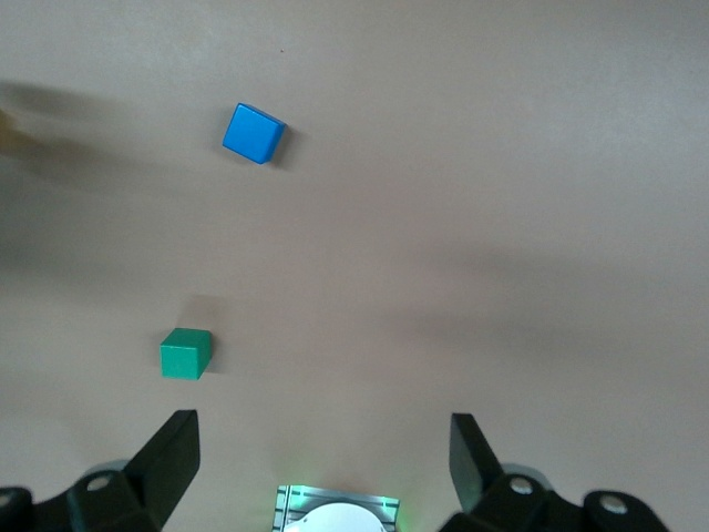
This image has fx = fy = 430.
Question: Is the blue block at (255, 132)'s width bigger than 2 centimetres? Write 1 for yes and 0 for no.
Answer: 1

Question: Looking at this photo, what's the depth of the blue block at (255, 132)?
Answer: 46.7 centimetres

